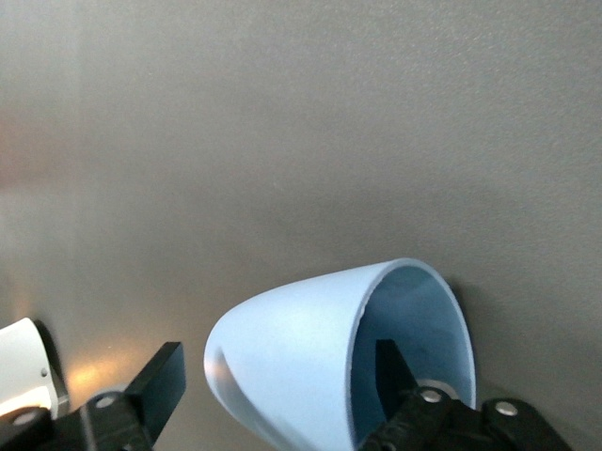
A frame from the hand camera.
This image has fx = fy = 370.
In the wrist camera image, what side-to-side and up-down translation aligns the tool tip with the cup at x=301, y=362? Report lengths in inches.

Pointing the fingers straight at the cup at x=301, y=362 calls for a shift of 0.4in to the right and 1.1in up.

